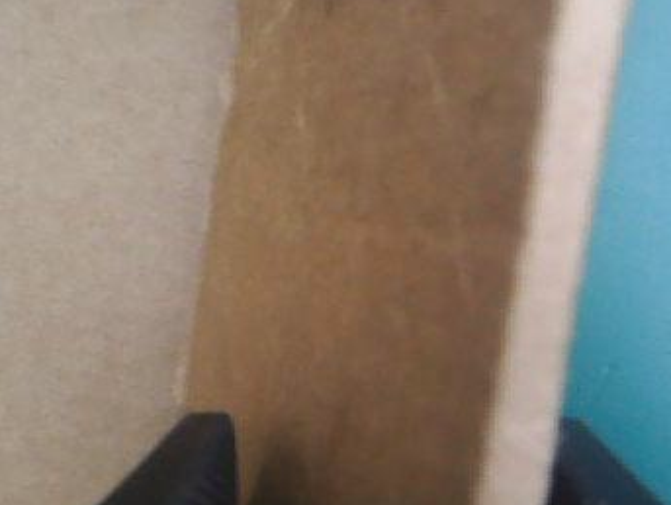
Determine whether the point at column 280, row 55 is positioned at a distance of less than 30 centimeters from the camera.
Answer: Yes.
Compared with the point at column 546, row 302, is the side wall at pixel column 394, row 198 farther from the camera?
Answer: Yes.
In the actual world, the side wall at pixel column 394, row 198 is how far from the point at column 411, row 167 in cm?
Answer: 0.4 centimeters.
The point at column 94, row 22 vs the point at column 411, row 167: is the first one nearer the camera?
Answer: No.
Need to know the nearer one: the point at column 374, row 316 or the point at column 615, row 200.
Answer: The point at column 374, row 316.
